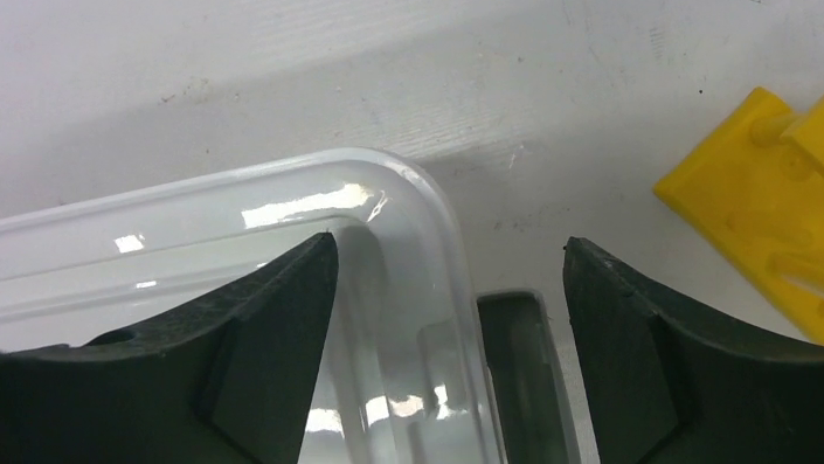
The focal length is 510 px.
> What's the sideways correction so the jaws line up with the lid at column 188, row 233?
7.9 centimeters left.
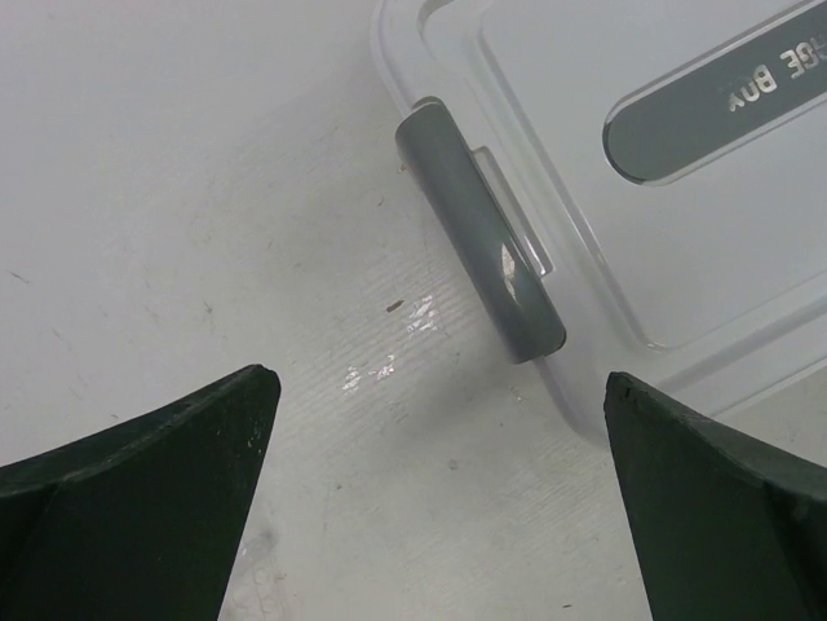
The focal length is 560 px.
> What's the sideways correction so the jaws line up with the grey latch at column 434, row 152?
0.5 centimeters left.
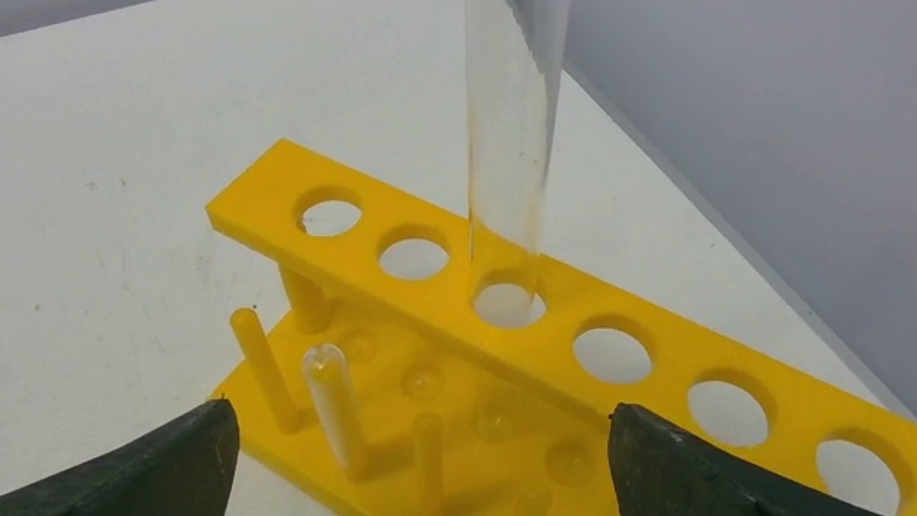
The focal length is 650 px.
> What's the sideways correction so the jaws line up with the yellow tube rack at column 479, row 486?
1.8 centimeters right.
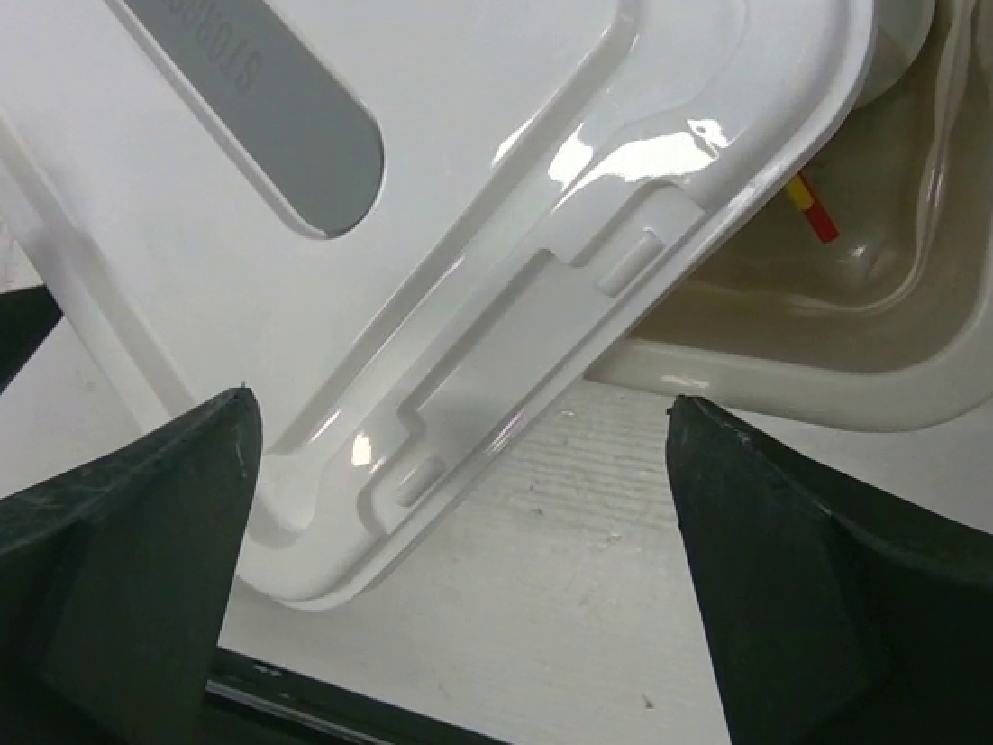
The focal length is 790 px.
> What's the sideways correction so the jaws line up with the lid at column 368, row 121?
2.3 centimeters left.
